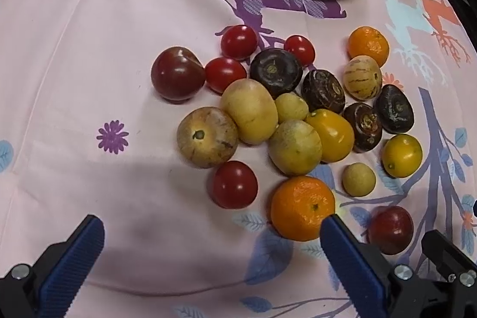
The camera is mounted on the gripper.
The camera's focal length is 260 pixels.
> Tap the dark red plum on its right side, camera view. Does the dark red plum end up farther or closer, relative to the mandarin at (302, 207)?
closer
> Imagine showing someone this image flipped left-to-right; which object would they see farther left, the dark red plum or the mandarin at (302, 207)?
the dark red plum
